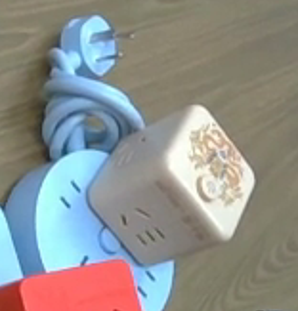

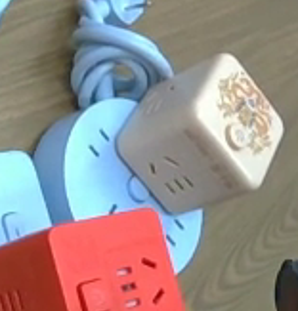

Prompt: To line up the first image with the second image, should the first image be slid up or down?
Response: up

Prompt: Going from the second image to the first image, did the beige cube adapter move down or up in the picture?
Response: down

